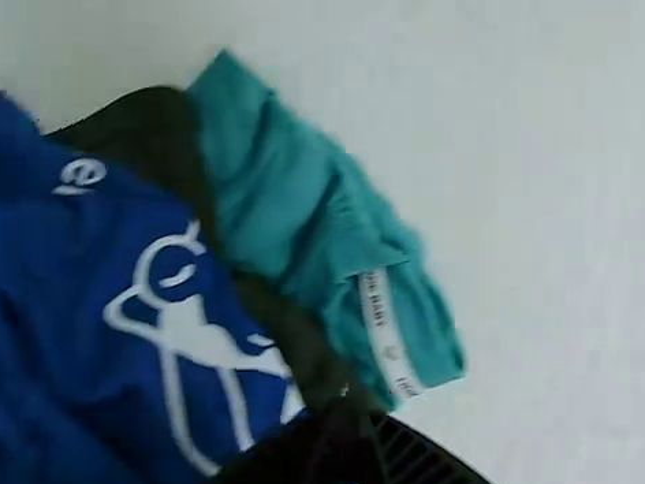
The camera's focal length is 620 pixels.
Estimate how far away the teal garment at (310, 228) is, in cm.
23.8
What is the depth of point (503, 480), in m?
0.253
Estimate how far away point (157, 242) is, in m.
0.214
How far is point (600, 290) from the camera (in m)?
0.246
